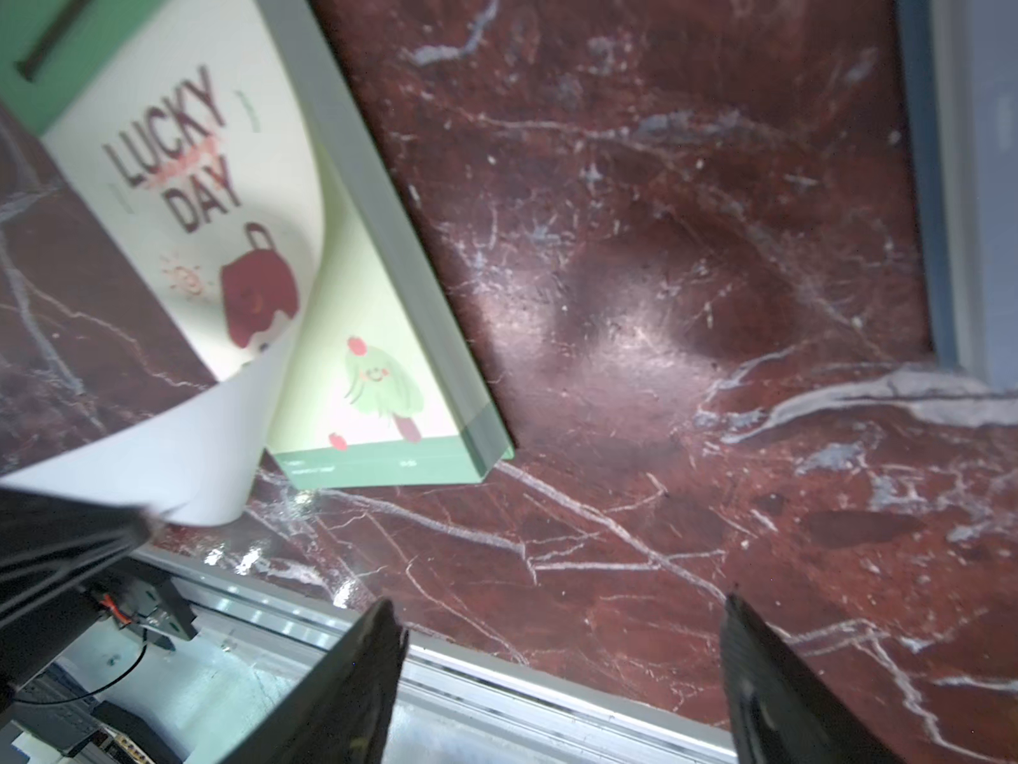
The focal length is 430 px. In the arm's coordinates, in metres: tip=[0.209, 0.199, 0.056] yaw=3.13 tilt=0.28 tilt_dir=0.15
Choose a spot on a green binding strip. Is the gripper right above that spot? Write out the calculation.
Green binding strip: at (105, 27)
Spot straight below the gripper: (603, 462)
Offset right in the picture ≈ -0.123 m
Offset up in the picture ≈ 0.109 m
Picture right, in the arm's axes = (cos(yaw), sin(yaw)) = (cos(3.13), sin(3.13)) = (-1.000, 0.012)
Picture up, in the arm's axes = (-sin(yaw), cos(yaw)) = (-0.012, -1.000)
Move = offset right · picture right + offset up · picture up = -0.123 · (-1.000, 0.012) + 0.109 · (-0.012, -1.000) = (0.122, -0.110) m
New position = tip + move = (0.209, 0.199) + (0.122, -0.110) = (0.331, 0.089) m
Length of the move = √(0.122² + (-0.110)²) = 0.164 m
Lined up (within 0.02 m)? 0.164 ≥ 0.02, so no
